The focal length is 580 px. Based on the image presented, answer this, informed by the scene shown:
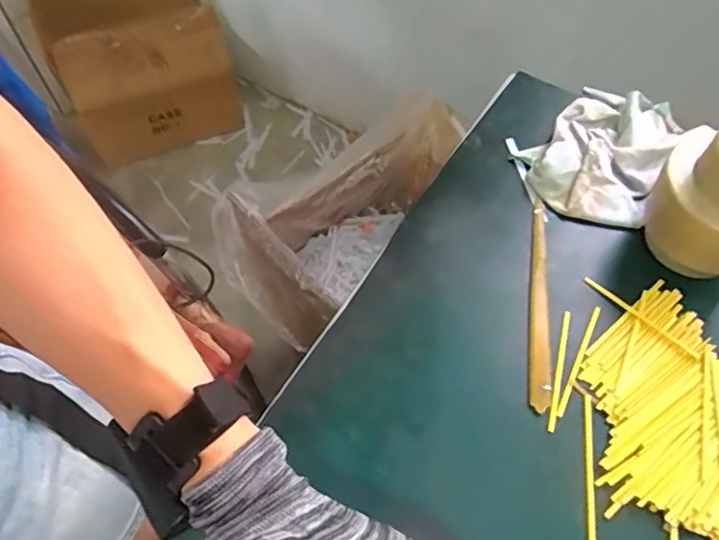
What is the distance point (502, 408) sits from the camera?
0.46 meters

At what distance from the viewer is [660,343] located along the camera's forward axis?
0.48 m

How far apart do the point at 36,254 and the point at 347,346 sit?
0.893ft

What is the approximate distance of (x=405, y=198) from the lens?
119.0cm

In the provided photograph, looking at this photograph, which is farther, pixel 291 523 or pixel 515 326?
pixel 515 326

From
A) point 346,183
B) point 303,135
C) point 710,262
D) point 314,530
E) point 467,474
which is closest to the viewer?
point 314,530

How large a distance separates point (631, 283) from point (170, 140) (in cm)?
123.2

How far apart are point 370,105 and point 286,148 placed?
255mm

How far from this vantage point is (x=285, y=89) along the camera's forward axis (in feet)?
5.31

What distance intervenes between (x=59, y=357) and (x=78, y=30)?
4.228 feet

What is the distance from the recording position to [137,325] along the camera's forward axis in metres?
0.28

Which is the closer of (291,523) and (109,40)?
(291,523)

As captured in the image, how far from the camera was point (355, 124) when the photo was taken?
61.97 inches

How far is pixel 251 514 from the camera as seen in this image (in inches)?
10.32

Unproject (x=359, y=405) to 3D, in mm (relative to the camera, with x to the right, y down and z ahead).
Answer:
(0, 110, 467)

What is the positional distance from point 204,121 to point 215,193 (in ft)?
0.61

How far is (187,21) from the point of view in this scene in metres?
1.32

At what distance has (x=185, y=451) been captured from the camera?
0.27 meters

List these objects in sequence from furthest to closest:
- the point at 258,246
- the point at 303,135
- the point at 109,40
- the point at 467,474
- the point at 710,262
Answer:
the point at 303,135 > the point at 109,40 > the point at 258,246 > the point at 710,262 > the point at 467,474

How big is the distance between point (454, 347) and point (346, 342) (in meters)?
0.09

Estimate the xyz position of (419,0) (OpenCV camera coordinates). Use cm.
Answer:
(14.2, -63.2, 135.5)

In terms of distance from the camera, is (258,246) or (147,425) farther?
(258,246)

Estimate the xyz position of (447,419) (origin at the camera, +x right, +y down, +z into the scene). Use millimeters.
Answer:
(69, 118, 455)
